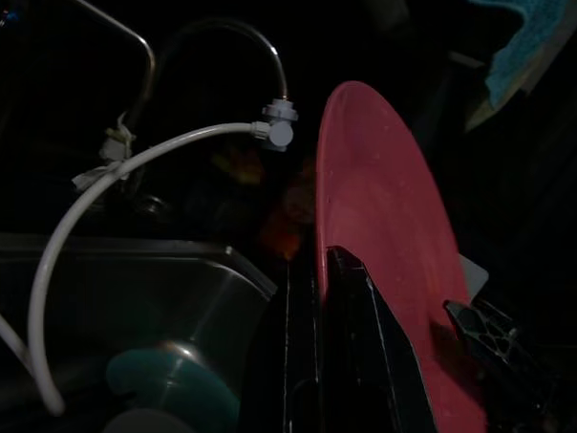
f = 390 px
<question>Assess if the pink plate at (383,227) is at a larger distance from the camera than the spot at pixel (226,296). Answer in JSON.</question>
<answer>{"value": false}</answer>
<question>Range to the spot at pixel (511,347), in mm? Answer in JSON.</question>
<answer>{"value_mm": 201}</answer>
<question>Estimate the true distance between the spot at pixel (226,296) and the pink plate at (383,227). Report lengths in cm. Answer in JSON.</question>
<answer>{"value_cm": 48.2}</answer>
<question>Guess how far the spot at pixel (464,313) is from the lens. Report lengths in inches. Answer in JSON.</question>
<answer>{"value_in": 8.3}</answer>
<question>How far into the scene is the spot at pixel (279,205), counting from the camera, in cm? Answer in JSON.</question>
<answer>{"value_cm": 72.8}</answer>
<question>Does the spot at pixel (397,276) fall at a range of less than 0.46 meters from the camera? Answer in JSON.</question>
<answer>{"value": true}</answer>
